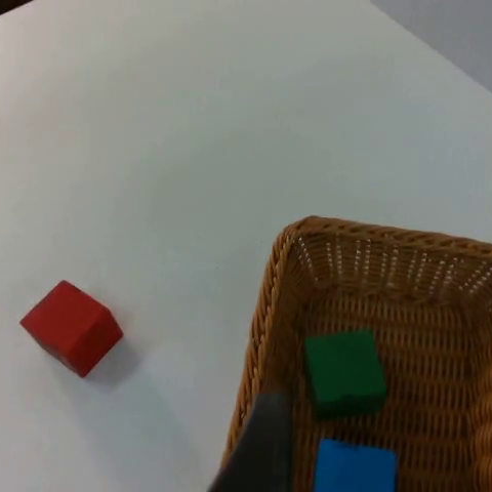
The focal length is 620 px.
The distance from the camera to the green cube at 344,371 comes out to 17 in.
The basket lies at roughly 20 in from the camera.
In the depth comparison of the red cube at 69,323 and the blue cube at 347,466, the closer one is the blue cube.
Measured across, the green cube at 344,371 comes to 2 in.
